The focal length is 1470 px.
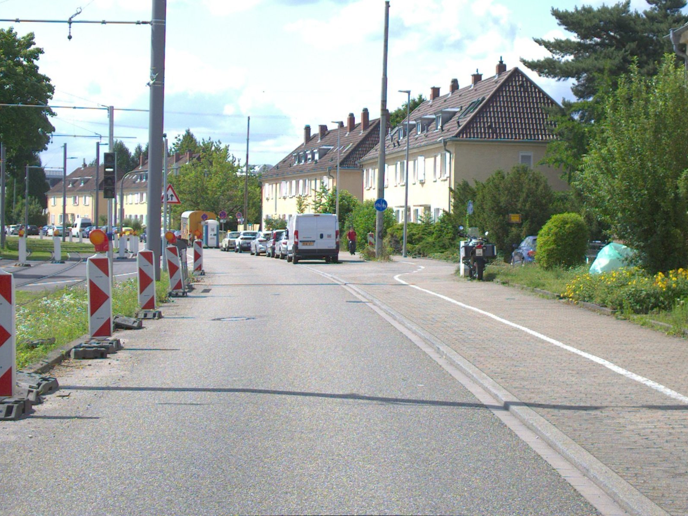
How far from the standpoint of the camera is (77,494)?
848cm

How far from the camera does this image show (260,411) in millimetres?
12089

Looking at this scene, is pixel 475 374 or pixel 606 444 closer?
pixel 606 444

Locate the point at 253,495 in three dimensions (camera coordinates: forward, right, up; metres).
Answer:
(8.32, -0.51, -1.33)

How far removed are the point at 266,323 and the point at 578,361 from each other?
7.31m

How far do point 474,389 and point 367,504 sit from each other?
19.7 feet

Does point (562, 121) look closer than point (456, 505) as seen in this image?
No

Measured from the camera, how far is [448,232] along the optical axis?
241ft

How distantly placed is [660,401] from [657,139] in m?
14.3

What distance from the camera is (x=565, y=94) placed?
78801 millimetres

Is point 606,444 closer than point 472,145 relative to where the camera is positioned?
Yes

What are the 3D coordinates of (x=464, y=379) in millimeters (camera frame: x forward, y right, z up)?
(15075, 1234, -1229)

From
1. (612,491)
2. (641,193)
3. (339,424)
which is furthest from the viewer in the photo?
(641,193)

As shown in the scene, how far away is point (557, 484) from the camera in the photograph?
904cm

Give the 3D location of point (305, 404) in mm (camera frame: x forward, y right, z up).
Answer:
(12546, -323, -1241)

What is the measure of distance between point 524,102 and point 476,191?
8.13 m

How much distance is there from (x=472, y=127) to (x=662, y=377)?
62.1 meters

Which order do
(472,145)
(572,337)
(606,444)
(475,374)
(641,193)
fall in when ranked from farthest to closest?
(472,145), (641,193), (572,337), (475,374), (606,444)

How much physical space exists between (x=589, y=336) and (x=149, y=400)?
9.09 metres

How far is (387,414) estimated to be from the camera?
1209cm

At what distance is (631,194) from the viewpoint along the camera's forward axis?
27.1 meters

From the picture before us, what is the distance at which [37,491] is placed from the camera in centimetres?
858

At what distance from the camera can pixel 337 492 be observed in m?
8.60
